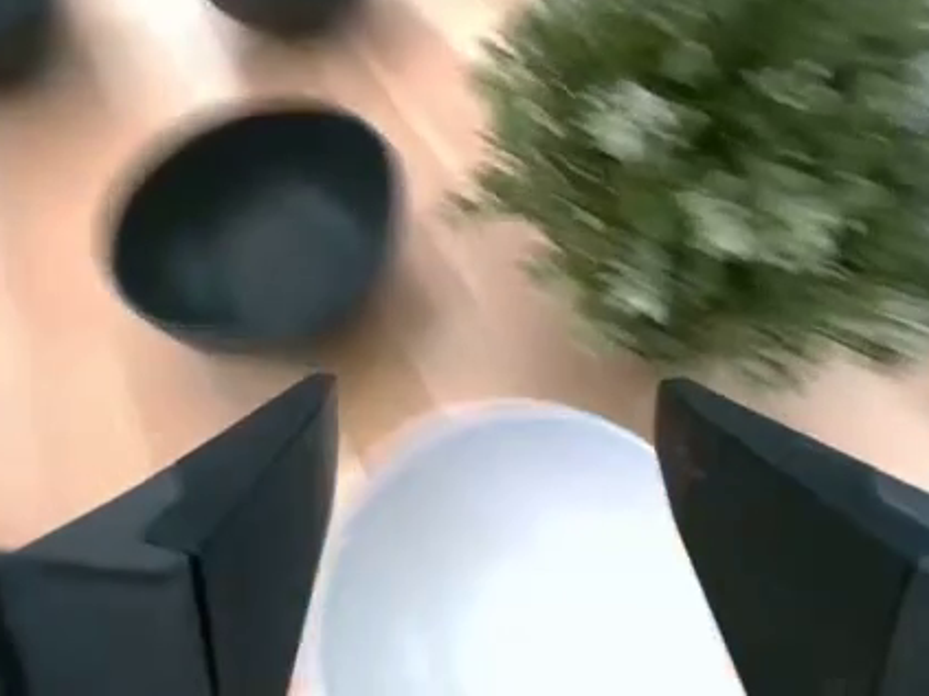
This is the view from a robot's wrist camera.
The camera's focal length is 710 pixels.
### Would lifting the plant straight up in the picture leave it on the right side of the image? Format: JSON
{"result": "yes"}

### Suppose the plant stays put and the gripper edges right from the camera's view. Does the gap between them shrink? Format: JSON
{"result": "yes"}

